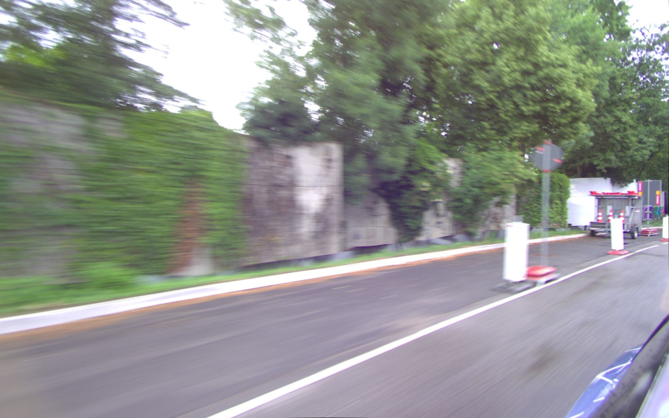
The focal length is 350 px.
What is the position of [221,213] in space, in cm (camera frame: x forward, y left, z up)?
(888, 278, -20)

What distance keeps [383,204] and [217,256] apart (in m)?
9.01

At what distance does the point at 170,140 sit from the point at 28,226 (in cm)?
330

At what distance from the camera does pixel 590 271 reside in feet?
28.1

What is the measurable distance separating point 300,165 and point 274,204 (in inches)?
62.9

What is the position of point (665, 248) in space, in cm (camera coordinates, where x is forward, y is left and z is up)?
(1405, -1363, -168)

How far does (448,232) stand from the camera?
50.9 ft

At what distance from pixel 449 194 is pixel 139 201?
12.3 m

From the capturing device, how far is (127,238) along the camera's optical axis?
27.2 ft

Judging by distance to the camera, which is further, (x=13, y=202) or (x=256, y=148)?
(x=256, y=148)

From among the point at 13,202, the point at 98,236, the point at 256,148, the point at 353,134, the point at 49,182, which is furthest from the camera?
the point at 353,134

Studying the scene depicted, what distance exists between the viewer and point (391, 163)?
1265cm

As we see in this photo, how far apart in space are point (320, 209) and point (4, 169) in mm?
8021

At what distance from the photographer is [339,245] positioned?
11883mm

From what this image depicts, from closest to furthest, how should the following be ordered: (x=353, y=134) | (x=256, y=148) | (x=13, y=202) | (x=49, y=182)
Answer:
(x=13, y=202) → (x=49, y=182) → (x=256, y=148) → (x=353, y=134)

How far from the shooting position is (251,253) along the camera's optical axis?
1092 cm

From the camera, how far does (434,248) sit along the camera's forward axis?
11448mm

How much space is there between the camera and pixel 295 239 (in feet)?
38.9

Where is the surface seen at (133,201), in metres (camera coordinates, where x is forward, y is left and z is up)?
(8.37, 4.76, 0.09)

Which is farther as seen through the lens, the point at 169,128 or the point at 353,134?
the point at 353,134

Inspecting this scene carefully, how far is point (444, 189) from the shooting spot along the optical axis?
15.5 meters

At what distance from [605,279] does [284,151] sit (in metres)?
9.30

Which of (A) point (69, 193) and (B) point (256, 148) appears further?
(B) point (256, 148)
